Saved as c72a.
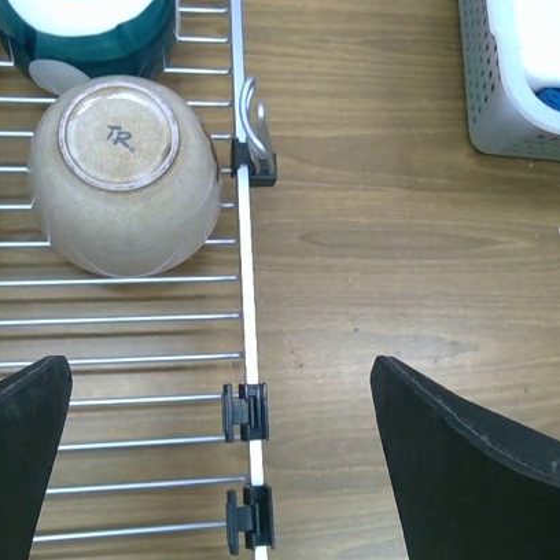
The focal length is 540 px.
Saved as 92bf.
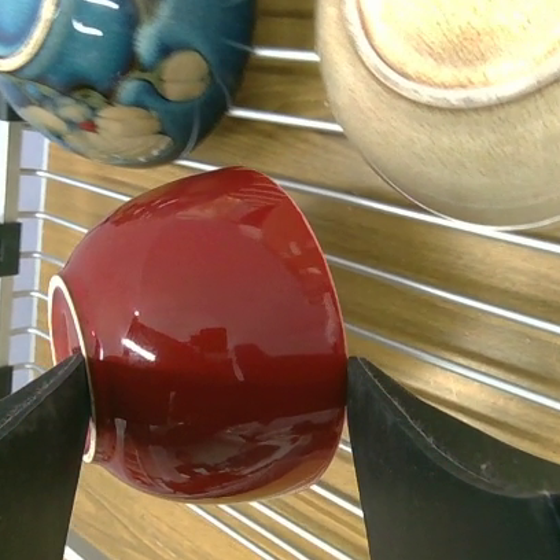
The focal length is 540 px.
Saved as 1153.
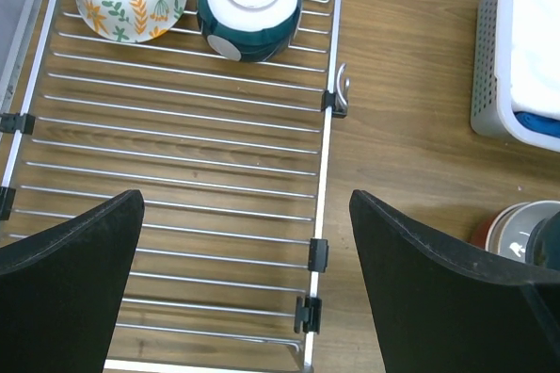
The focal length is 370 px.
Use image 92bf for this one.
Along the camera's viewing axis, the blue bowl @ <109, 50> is 18 centimeters out.
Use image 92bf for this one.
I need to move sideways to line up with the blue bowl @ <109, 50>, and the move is 4 centimeters left.
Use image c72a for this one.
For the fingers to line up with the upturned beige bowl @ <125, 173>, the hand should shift 5 centimeters left.
